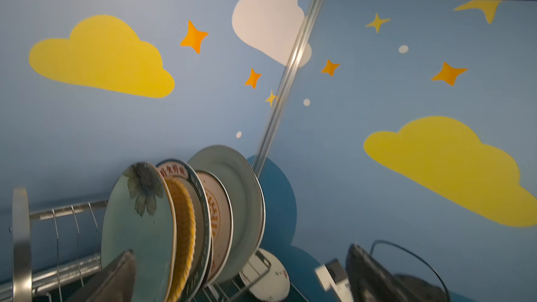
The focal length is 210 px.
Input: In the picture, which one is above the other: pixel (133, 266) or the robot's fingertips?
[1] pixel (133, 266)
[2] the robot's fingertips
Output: [2]
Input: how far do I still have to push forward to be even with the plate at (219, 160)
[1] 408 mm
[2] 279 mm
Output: [2]
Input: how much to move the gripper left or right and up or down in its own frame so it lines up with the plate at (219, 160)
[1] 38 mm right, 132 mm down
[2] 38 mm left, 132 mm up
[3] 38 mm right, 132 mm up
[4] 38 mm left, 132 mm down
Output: [4]
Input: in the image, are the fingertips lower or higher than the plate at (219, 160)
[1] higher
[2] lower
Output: [2]
